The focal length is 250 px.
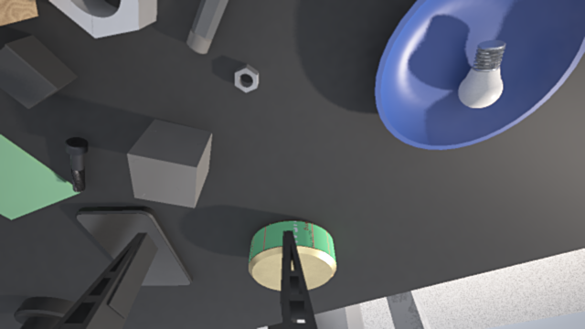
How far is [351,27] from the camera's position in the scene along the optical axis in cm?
13.5

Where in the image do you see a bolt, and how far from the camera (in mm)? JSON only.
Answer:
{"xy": [78, 161], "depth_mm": 181}

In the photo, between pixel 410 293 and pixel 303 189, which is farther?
pixel 410 293

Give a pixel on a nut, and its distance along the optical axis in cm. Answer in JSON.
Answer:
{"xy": [243, 84], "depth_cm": 15.1}

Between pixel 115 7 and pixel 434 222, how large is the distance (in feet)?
0.962

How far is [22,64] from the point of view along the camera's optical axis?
0.128m

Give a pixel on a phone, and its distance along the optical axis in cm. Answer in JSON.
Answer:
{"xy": [124, 228], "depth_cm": 23.6}

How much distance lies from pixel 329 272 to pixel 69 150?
9.03 inches

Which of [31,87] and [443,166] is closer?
[31,87]

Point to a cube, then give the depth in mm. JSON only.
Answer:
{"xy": [170, 164], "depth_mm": 146}

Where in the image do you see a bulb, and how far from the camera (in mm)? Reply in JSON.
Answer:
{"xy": [483, 76], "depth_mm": 132}

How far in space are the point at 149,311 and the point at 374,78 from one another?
458mm

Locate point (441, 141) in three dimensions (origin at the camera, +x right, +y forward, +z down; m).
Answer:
(0.095, 0.161, -0.015)

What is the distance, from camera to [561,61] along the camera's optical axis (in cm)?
13.0

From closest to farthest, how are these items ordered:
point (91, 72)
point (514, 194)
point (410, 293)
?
point (91, 72) → point (514, 194) → point (410, 293)

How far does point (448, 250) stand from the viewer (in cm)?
28.1

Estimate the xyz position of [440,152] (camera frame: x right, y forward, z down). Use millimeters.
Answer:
(112, 190, -9)

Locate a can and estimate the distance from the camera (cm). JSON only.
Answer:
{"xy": [309, 250], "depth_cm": 21.8}

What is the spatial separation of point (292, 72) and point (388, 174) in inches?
4.47

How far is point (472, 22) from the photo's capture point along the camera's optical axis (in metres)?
0.130

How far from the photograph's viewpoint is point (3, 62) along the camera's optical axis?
0.418 feet

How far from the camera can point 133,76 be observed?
151 mm

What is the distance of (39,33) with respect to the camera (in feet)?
0.444
